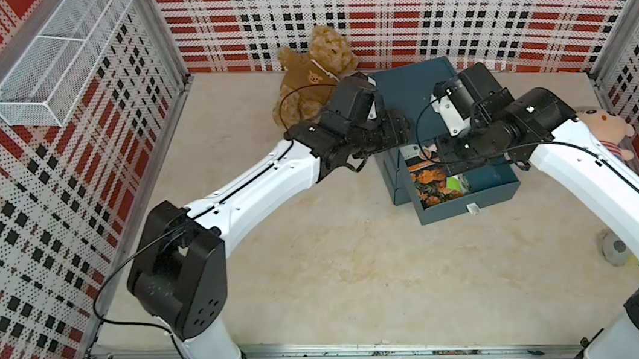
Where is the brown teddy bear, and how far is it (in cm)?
(311, 76), 112.0 cm
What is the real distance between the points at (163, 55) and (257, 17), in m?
0.269
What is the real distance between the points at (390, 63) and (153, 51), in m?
0.635
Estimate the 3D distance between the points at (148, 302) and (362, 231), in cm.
51.9
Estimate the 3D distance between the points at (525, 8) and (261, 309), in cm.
93.6
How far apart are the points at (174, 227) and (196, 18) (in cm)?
78.9
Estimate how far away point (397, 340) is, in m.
0.814
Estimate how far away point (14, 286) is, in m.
0.697
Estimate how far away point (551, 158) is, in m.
0.502
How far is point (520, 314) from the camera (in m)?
0.840
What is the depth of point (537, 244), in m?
0.914
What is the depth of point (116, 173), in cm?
98.2
